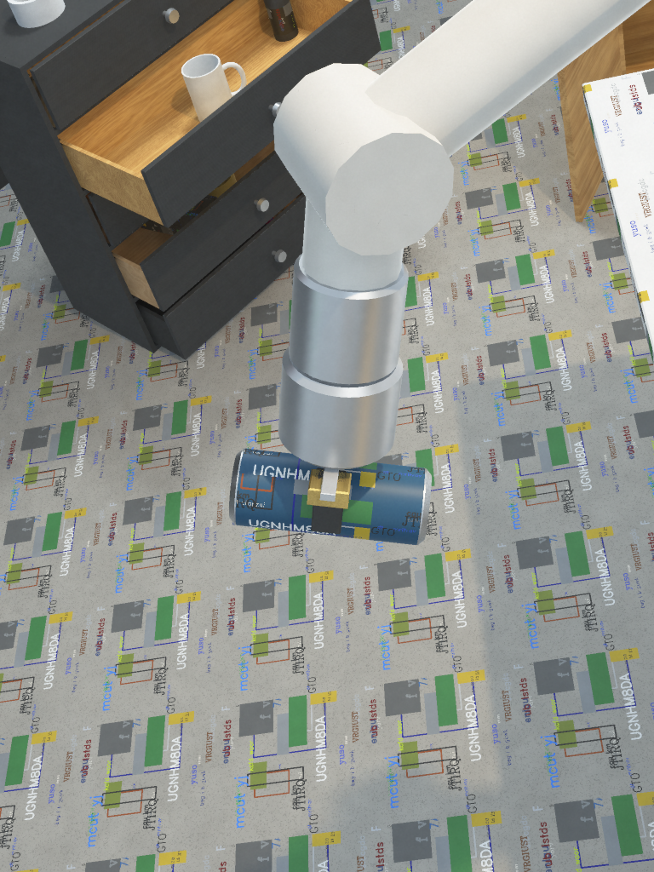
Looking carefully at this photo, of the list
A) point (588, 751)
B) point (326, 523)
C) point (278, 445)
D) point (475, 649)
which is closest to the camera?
point (326, 523)

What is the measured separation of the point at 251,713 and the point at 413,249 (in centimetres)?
112.4

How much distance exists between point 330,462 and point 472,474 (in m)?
1.555

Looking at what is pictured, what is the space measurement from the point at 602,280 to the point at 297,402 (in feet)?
6.245

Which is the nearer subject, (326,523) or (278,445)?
(326,523)

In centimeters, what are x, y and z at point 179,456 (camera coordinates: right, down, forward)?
(-28.9, 3.9, 257.6)

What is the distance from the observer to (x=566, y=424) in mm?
2396

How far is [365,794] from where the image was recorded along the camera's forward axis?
2007 mm

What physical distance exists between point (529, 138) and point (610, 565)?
1.194 metres

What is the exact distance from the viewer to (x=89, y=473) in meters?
2.601

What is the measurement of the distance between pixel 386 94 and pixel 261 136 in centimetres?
174.2

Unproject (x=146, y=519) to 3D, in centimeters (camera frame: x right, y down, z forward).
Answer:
(-34.0, 15.7, 248.6)

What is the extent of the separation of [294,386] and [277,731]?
4.565 ft

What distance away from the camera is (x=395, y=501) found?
87.6cm

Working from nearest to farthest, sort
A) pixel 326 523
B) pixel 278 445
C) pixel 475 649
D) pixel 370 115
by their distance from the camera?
pixel 370 115 < pixel 326 523 < pixel 475 649 < pixel 278 445

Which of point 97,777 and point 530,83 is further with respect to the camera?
point 97,777

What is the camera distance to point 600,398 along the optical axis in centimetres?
241.7

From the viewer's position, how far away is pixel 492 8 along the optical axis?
2.334 ft

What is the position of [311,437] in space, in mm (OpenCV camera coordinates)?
(-10, 1, 832)

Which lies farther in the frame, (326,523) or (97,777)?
(97,777)

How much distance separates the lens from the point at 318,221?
0.760m

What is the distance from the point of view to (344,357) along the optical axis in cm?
79.6

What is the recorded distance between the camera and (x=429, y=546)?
228.8cm
